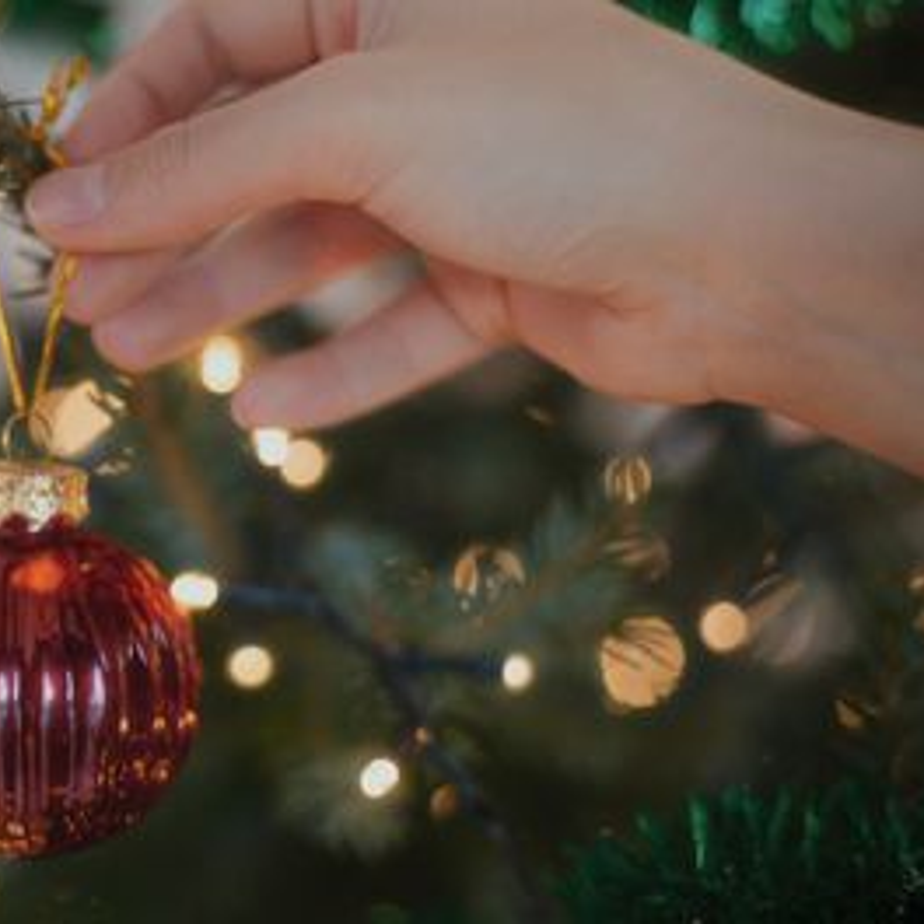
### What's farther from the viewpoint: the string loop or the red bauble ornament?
The string loop.

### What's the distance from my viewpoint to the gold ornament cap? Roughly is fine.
Approximately 44 centimeters.

